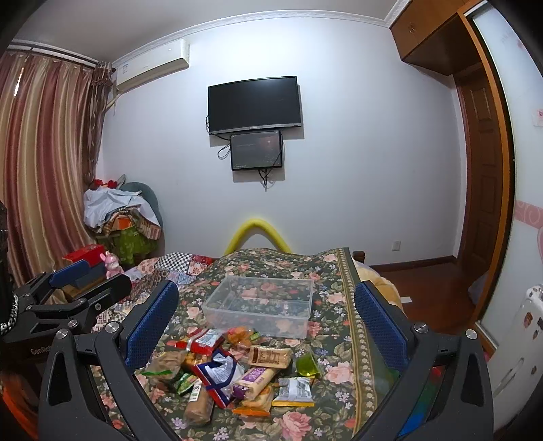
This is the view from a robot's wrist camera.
- Where in the image can you see any box?
- (259, 300)
- I'm wondering how far the spot at (371, 60) is from the spot at (248, 217). In metres, please.
- 1.82 m
- distance camera the spot at (189, 165)
In metres, please.
- 1.66 m
